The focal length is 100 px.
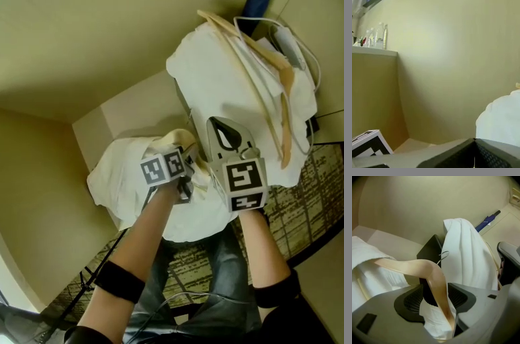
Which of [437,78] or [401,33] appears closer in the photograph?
[437,78]

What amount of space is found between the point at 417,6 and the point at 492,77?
563 millimetres

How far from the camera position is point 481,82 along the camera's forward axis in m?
0.369

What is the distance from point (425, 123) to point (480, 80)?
39.3 centimetres

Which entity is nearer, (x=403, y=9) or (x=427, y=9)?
(x=427, y=9)

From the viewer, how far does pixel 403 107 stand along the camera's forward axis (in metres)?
0.631

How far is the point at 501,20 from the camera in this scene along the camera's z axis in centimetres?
29.8

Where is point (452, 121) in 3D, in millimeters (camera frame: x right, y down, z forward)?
(75, 185, 465)

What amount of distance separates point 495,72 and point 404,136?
0.668 metres

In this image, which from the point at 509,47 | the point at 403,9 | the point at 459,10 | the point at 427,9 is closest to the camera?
the point at 509,47

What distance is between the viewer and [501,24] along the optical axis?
0.984 feet

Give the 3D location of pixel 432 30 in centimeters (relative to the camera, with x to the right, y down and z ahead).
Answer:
(-3.2, -25.7, 46.4)

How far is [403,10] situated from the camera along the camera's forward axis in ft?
1.837

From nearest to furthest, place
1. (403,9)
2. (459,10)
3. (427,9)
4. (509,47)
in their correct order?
1. (509,47)
2. (459,10)
3. (427,9)
4. (403,9)

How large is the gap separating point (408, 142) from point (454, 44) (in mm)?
645

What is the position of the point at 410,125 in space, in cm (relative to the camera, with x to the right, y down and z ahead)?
(-17.0, 25.5, 62.5)

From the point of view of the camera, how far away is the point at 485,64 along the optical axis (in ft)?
1.156

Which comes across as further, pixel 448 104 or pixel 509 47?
pixel 448 104

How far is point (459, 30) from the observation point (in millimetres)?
395

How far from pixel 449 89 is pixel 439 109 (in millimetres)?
119

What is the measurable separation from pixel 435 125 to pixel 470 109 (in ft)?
0.754

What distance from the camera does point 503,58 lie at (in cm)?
31.1

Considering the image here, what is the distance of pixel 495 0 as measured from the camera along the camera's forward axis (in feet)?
0.975
